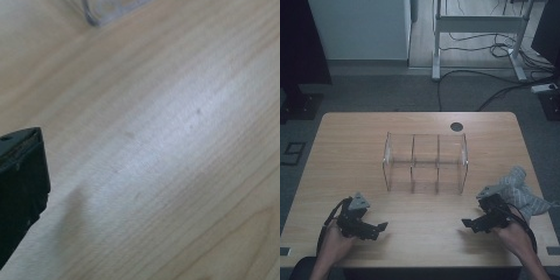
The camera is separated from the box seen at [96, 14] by 16.2 centimeters.
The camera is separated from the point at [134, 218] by 11.4 centimeters.
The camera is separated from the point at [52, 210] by 11.6 centimeters.
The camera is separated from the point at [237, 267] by 10.6 centimeters.
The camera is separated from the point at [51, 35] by 15.5 centimeters.
